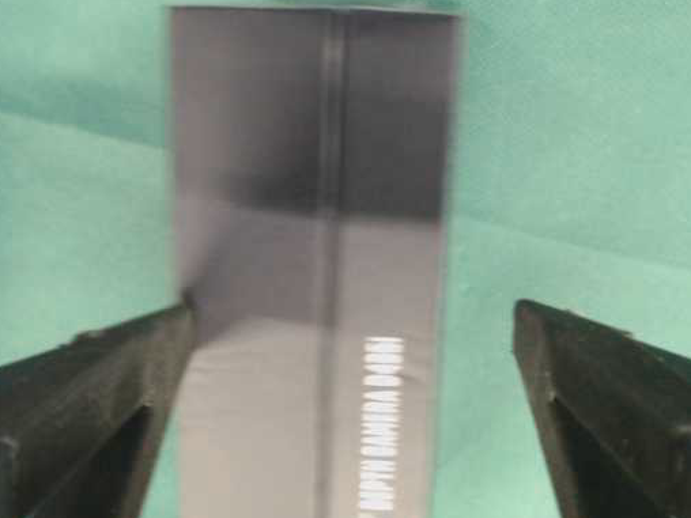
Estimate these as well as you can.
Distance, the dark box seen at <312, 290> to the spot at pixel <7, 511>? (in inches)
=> 3.3
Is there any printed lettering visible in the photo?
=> Yes, there is.
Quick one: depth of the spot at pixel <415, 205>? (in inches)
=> 6.4
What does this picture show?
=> A gripper's two dark fingers are positioned on either side of a grey box with white lettering, which rests on a green surface.
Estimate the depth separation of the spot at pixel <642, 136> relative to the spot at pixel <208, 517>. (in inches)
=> 2.1
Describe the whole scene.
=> A dark grey box with a lengthwise seam and white printed text lies on a green, fabric-like surface. The lower part of the box looks lighter than the top. Two dark gripper fingers reach in from the left and right edges.
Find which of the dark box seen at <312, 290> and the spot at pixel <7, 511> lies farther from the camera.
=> dark box seen at <312, 290>
